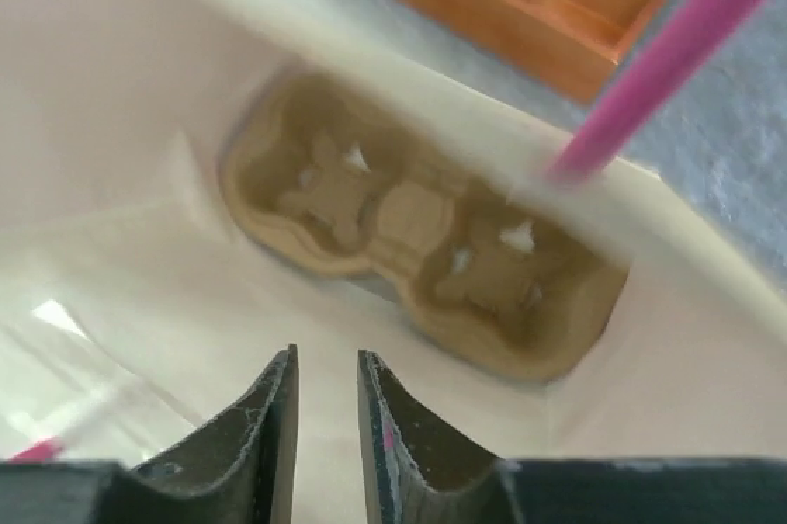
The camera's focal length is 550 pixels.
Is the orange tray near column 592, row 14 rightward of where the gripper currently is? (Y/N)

Y

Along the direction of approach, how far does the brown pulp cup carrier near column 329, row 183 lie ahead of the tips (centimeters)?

Close to 18.1 cm.

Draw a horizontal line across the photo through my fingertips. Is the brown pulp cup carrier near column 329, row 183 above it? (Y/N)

Y.

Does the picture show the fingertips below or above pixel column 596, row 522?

In the picture, the fingertips are above pixel column 596, row 522.

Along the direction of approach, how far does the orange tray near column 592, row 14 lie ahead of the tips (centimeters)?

Roughly 36.4 cm.

